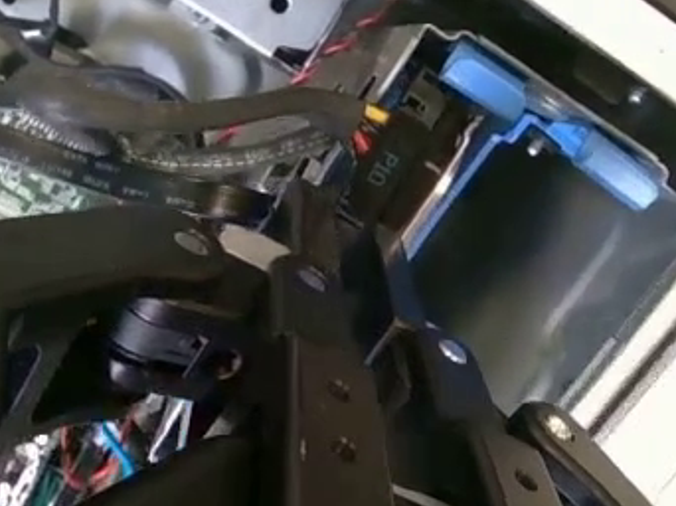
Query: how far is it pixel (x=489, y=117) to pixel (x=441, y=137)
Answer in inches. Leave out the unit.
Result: 0.4
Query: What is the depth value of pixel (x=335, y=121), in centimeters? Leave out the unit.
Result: 16.0
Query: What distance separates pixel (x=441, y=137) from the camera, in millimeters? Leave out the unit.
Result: 162
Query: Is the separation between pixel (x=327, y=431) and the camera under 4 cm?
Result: no
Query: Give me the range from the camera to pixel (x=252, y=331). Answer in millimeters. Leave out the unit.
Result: 110
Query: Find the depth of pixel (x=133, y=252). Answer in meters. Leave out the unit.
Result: 0.102
